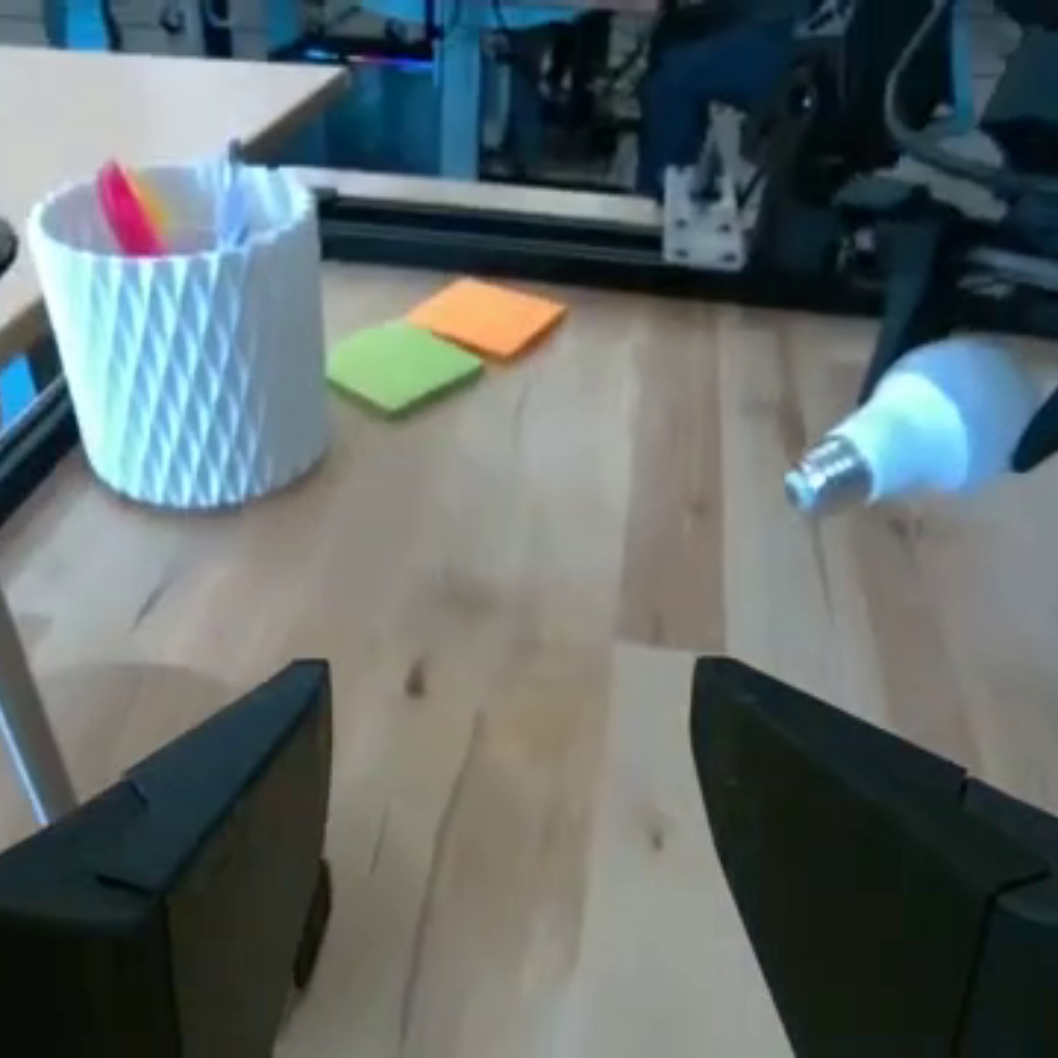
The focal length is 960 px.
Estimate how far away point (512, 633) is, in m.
0.378
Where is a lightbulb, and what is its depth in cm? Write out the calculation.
Location: (927, 433)
Edges: (866, 501), (1012, 355)
Apparent span = sqrt((1012 - 866)**2 + (501 - 355)**2) = 206 px
True span ~ 7.6 cm
Depth = focal length * true span / apparent span = 960 * 7.6 / 206 = 35.4 cm
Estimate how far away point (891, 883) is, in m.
0.068
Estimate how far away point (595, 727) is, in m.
0.341
